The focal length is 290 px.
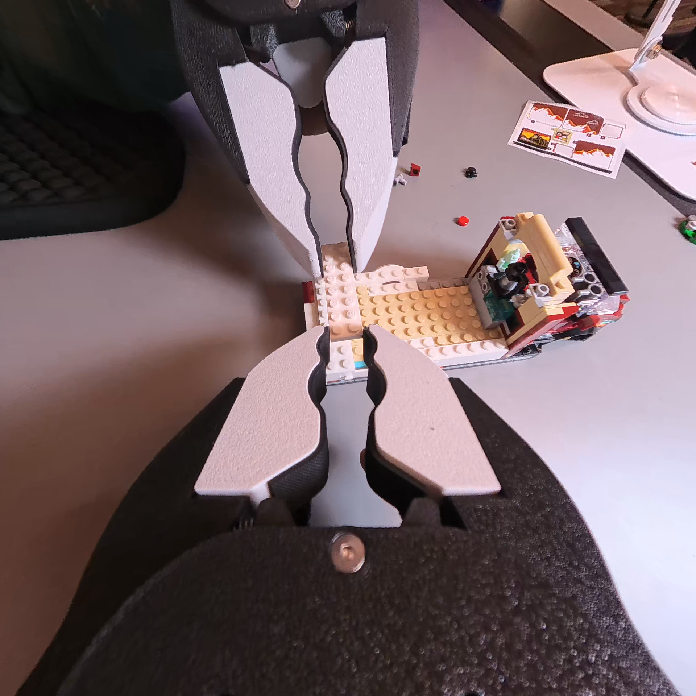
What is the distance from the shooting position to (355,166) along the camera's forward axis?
5.20 inches

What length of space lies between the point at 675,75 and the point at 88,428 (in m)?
0.63

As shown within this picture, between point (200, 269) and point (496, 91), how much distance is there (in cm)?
35.6

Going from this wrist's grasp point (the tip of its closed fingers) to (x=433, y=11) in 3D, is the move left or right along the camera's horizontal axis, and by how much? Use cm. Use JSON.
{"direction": "right", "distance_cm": 11.2}

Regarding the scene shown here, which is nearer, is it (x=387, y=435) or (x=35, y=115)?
(x=387, y=435)

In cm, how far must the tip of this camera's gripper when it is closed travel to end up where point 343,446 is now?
6.7

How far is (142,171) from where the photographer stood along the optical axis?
222 millimetres

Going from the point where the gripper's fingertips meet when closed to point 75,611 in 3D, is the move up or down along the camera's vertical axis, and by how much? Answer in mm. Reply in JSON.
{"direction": "down", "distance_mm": 50}

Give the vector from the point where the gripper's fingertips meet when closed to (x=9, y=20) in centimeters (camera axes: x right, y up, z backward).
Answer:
(-22.0, 20.5, -4.6)

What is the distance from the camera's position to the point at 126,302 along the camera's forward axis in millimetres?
197

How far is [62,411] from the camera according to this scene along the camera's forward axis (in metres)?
0.17

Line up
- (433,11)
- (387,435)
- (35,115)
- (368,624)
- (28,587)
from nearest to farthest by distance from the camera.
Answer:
(368,624) → (387,435) → (28,587) → (35,115) → (433,11)

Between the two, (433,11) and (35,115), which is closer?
(35,115)

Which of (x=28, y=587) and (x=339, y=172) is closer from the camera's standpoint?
(x=28, y=587)

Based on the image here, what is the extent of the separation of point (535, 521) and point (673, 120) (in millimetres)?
432

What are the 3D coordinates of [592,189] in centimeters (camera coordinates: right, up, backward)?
(21.1, 13.8, -25.3)

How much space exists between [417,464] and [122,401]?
180 mm

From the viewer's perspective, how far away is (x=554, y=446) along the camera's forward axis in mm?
166

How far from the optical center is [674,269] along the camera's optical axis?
219 millimetres

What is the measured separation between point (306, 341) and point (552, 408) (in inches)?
6.17

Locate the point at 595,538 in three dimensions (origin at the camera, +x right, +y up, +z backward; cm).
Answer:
(12.6, -9.7, -14.8)

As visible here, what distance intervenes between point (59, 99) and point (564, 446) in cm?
45.4

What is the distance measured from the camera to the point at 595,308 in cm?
14.7

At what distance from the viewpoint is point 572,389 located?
180 mm

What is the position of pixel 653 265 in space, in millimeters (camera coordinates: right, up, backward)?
(231, 63, -221)

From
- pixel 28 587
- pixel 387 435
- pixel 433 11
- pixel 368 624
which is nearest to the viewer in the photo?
pixel 368 624

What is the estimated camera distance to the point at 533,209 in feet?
0.79
